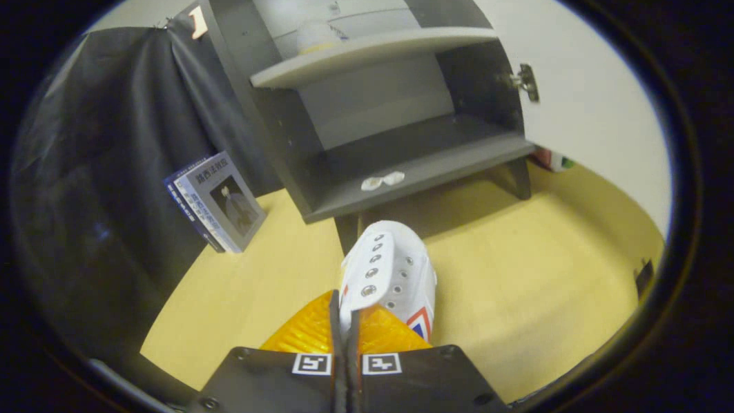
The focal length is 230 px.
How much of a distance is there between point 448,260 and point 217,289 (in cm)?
48.2

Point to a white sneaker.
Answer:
(391, 272)

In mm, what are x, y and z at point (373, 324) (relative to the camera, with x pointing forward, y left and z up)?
(103, -5, -70)

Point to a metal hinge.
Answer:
(526, 81)

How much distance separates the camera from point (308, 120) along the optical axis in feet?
1.429

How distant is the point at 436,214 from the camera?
0.392m

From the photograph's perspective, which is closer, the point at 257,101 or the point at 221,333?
the point at 257,101

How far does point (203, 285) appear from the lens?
42.1cm

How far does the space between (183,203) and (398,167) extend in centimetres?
48.7

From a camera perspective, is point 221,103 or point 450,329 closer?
point 450,329

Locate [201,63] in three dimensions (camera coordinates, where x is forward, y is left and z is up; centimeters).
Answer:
(51.4, 61.4, 63.7)

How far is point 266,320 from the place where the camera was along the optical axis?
304mm

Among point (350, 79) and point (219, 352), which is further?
point (350, 79)

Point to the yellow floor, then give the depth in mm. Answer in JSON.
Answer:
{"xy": [520, 279], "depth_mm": 231}

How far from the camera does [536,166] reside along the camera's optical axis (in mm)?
384

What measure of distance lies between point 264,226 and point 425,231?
0.414 m

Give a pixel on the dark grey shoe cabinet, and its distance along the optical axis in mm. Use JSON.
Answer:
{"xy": [230, 64], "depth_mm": 155}

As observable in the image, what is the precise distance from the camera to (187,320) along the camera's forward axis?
0.323m

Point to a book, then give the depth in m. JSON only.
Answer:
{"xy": [217, 201], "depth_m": 0.439}

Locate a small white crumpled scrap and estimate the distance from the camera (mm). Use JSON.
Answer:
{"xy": [378, 181], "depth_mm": 294}

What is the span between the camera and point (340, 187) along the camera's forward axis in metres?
0.316

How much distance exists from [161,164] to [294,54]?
59.2 cm

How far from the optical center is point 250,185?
0.778m
